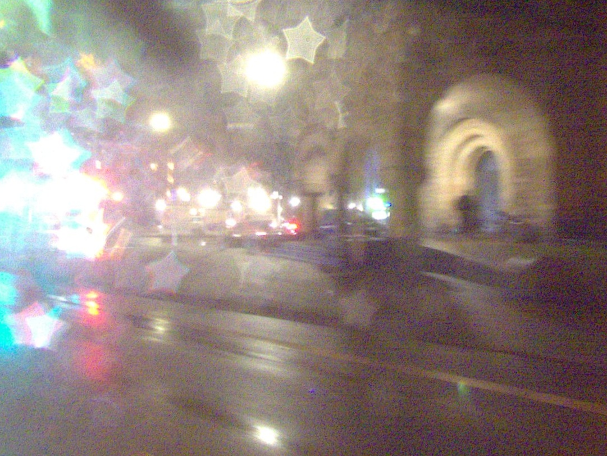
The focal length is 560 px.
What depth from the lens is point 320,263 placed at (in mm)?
15183

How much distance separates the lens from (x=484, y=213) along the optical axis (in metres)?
20.8

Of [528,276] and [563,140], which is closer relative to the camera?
[528,276]

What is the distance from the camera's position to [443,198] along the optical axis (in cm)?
2142

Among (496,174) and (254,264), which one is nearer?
(254,264)

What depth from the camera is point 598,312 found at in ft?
26.8

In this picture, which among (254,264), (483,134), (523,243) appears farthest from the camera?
(483,134)

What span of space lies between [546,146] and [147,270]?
476 inches

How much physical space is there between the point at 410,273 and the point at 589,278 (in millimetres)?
4399

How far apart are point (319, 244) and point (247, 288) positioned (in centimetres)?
656

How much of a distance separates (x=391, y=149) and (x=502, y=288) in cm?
581

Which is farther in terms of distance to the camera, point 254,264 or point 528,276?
point 254,264

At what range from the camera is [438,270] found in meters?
13.0

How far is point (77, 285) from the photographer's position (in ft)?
41.9

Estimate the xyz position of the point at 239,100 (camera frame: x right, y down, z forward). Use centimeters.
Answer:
(-732, -1420, 6334)

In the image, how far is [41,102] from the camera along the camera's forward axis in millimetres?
21138

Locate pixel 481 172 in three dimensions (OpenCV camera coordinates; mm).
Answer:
(6547, -1986, 20860)

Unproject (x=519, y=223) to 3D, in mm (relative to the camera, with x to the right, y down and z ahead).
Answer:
(6733, -145, 17820)

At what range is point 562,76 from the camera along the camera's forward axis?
16798 mm

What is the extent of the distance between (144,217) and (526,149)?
58980 mm

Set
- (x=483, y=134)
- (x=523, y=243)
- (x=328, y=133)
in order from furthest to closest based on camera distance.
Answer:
1. (x=483, y=134)
2. (x=328, y=133)
3. (x=523, y=243)

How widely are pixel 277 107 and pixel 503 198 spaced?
47.0 metres

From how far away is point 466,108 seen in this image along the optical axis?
19.2 meters
